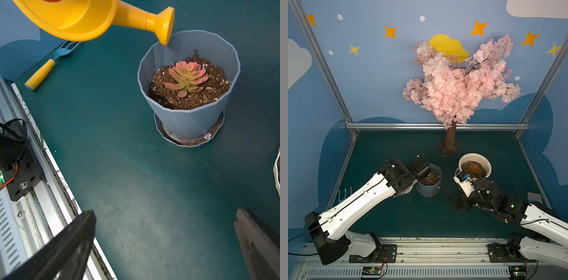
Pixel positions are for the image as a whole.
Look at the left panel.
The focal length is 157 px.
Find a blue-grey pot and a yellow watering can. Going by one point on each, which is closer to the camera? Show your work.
Blue-grey pot: pixel (188, 116), depth: about 20.2 cm
Yellow watering can: pixel (74, 19), depth: about 15.8 cm
Depths: 15.8 < 20.2
Closer: yellow watering can
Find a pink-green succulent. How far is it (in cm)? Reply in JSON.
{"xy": [187, 76], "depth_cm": 24.4}
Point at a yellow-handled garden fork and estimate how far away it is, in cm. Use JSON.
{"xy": [45, 68], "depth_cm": 46.5}
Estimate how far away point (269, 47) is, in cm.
36.8
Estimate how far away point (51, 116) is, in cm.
40.1
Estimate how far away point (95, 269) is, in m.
0.25
